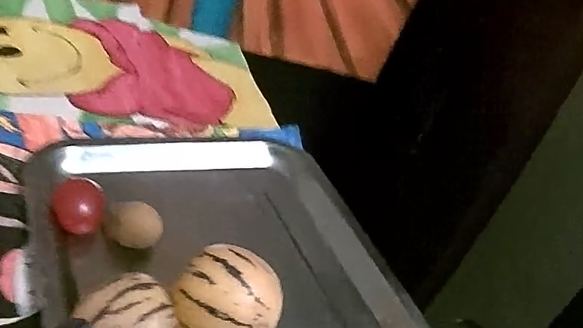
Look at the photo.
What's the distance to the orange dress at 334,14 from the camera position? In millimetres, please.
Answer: 891 millimetres
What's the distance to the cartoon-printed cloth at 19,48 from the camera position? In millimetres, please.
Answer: 460 millimetres
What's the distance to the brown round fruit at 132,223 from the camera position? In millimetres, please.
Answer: 304 millimetres
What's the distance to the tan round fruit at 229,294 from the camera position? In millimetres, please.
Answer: 249 millimetres
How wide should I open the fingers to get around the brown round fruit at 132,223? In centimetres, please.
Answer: 3.4 centimetres
